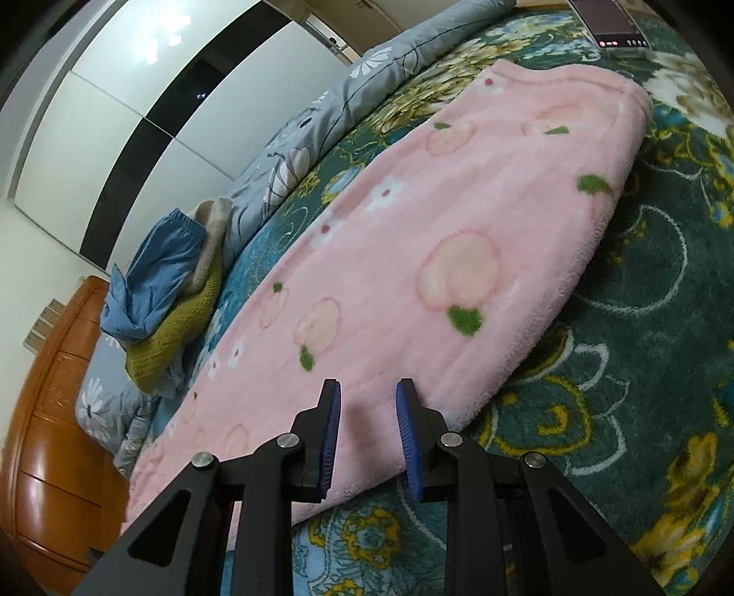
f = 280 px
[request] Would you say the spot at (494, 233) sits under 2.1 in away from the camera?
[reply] Nope.
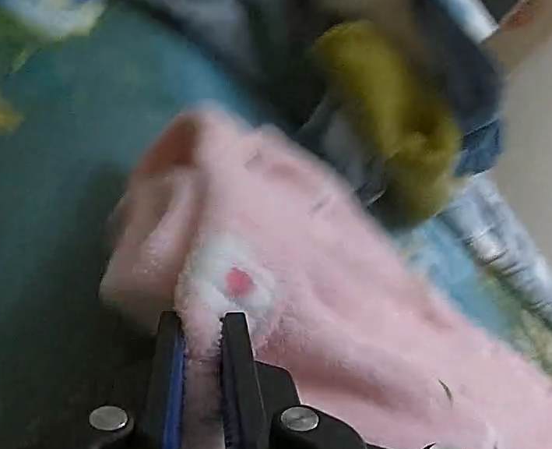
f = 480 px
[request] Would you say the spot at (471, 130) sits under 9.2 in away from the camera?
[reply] Nope.
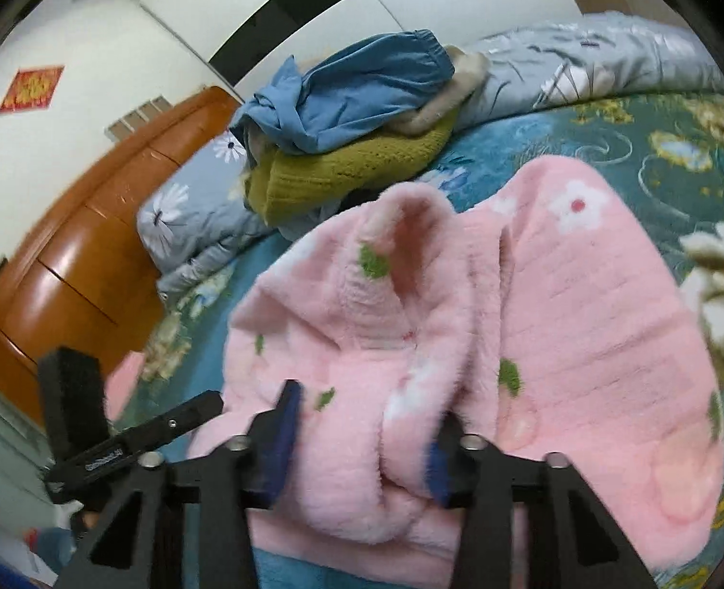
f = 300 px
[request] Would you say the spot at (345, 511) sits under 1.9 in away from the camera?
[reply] Nope.
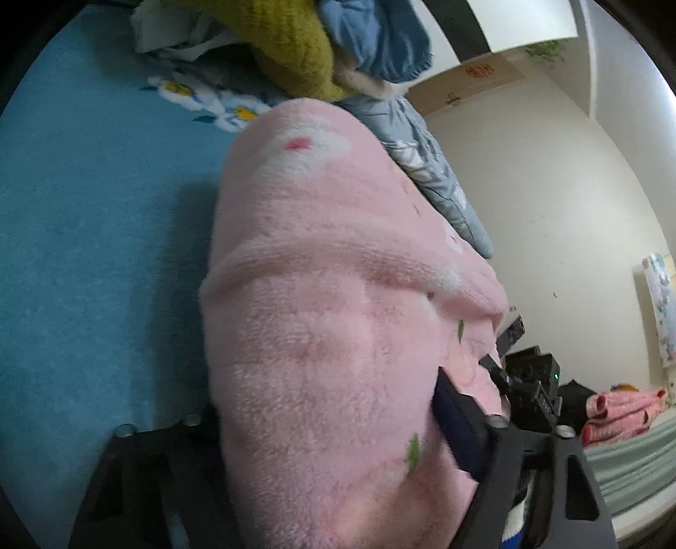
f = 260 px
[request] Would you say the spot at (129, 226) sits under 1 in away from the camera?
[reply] Nope.
